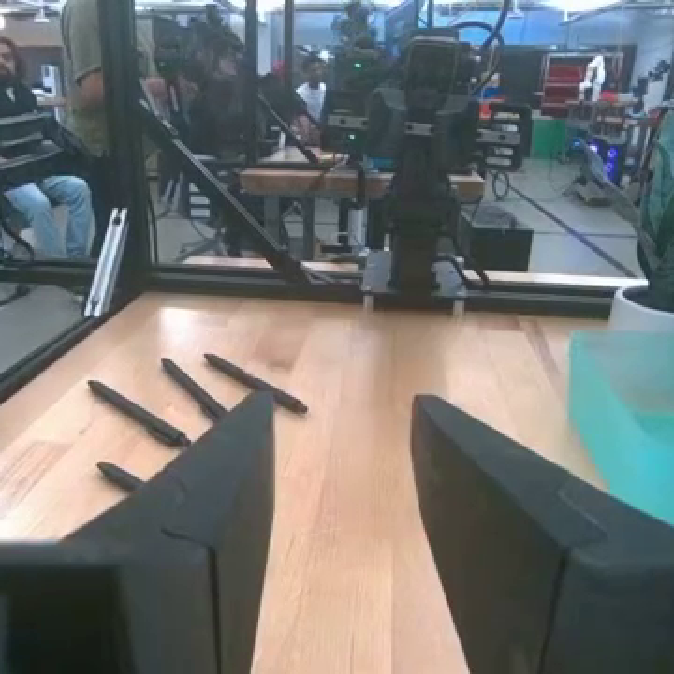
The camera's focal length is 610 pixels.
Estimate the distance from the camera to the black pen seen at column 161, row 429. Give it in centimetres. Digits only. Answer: 45.0
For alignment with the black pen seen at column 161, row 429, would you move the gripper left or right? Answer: left
